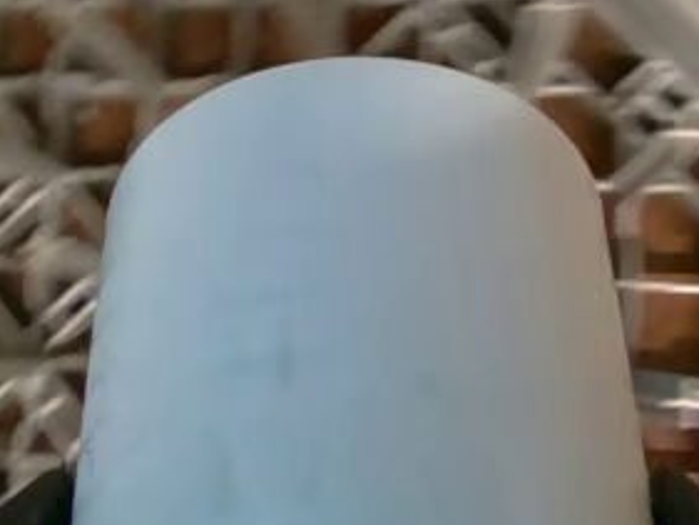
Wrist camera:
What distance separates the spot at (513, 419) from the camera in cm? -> 7.7 cm.
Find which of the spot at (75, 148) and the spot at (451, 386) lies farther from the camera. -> The spot at (75, 148).
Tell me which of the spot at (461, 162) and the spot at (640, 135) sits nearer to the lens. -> The spot at (461, 162).
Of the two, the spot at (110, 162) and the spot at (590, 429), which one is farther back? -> The spot at (110, 162).
